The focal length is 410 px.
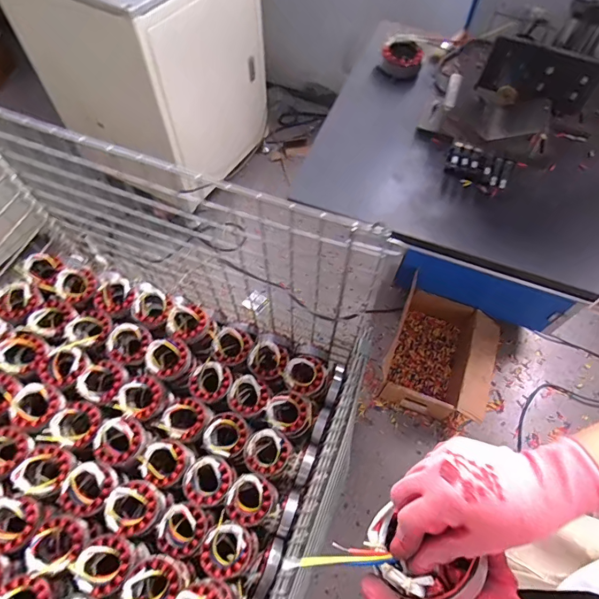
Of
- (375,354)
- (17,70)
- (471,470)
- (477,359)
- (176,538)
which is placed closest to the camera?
(471,470)

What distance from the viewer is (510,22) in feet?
2.717

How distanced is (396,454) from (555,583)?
0.797m

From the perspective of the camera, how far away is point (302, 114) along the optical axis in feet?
6.133

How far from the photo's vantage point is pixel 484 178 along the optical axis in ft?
2.173

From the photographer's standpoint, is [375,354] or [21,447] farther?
[375,354]

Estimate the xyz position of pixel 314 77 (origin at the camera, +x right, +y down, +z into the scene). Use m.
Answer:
(0.080, -1.073, 2.020)

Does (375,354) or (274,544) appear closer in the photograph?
(274,544)

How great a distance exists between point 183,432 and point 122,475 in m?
0.134

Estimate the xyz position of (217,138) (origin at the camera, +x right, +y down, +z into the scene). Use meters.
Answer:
(-0.289, -0.581, 1.527)

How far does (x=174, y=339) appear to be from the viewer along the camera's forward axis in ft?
2.962

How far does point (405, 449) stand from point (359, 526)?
25.1 centimetres

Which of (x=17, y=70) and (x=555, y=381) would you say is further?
(x=17, y=70)

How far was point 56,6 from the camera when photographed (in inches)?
44.50

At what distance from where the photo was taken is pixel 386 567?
305 millimetres

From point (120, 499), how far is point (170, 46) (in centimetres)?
116.1

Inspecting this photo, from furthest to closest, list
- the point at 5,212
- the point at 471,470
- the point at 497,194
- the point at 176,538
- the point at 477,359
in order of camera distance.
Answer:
the point at 477,359, the point at 5,212, the point at 176,538, the point at 497,194, the point at 471,470

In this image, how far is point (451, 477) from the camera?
27.8 cm

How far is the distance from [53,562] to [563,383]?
1416mm

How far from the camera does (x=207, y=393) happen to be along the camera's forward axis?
0.890 meters

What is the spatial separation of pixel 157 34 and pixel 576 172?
1086mm

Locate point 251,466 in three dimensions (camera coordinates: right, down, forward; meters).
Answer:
(-0.091, 0.327, 0.805)

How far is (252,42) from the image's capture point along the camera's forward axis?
142.8 cm
